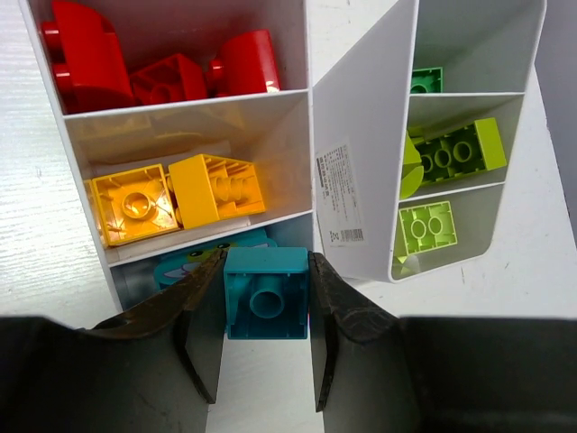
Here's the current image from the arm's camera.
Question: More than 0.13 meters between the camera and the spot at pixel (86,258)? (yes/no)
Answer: Yes.

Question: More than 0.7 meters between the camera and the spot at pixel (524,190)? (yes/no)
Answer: No.

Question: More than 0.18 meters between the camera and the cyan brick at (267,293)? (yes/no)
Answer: No.

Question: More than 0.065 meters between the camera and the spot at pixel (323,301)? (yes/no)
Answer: Yes.

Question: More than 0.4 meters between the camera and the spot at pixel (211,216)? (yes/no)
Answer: No.

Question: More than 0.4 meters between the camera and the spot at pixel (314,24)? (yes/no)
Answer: No.

